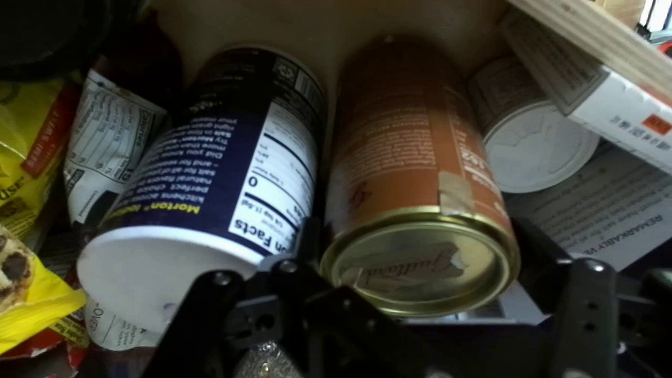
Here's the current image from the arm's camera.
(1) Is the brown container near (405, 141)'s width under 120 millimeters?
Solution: Yes
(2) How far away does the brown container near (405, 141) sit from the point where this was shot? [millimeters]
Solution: 150
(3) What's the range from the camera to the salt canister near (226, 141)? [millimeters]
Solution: 158
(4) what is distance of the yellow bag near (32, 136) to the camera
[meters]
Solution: 0.157
